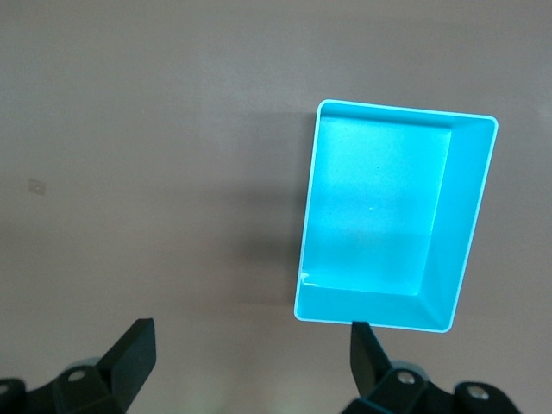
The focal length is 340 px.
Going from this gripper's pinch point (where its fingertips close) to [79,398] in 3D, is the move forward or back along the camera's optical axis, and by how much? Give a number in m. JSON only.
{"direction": "back", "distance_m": 0.068}

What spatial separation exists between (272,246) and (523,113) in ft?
1.515

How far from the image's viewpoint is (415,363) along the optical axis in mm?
624

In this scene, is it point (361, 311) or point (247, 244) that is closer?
point (361, 311)

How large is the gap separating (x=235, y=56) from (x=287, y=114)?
0.393 feet

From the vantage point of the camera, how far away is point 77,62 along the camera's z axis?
524mm

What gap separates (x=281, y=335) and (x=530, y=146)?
534mm

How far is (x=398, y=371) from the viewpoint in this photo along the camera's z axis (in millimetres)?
109

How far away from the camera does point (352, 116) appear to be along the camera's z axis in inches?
20.45

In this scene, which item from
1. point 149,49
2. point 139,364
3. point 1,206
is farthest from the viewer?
point 1,206

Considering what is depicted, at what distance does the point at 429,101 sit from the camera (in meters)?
0.529

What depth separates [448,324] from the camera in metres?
0.497

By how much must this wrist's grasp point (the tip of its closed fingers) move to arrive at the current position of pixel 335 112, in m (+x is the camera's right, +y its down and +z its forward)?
(0.099, -0.206, 0.346)

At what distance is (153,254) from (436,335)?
53.7 centimetres

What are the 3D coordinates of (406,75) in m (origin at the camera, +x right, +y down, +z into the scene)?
(0.202, -0.209, 0.522)

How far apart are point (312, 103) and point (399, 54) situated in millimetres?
153

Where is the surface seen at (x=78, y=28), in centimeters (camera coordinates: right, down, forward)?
(-31.1, -27.9, 51.4)

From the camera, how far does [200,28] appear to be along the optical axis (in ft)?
1.680

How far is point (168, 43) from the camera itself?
1.696 ft

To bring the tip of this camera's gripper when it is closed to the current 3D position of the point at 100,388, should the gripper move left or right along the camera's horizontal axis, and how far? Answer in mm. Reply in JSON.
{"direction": "left", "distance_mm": 44}

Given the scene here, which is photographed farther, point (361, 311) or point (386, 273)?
point (386, 273)

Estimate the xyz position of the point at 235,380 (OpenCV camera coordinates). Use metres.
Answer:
(-0.081, 0.332, 0.638)

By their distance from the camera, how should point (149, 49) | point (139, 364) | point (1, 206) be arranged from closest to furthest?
point (139, 364) < point (149, 49) < point (1, 206)

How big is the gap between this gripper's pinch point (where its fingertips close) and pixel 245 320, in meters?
0.473

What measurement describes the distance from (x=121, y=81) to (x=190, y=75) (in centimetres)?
11.2

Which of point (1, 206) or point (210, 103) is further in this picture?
point (1, 206)

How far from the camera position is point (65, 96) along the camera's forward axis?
53.4cm
